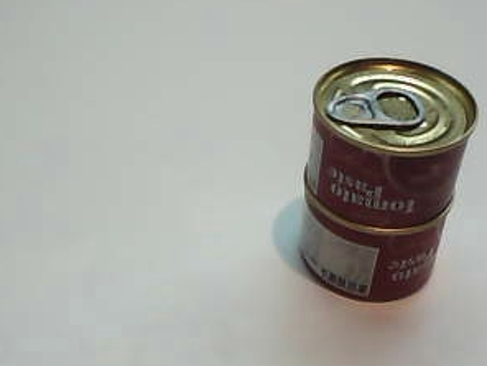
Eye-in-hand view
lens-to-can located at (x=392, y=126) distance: 24.5 cm
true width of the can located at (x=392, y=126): 4.9 cm
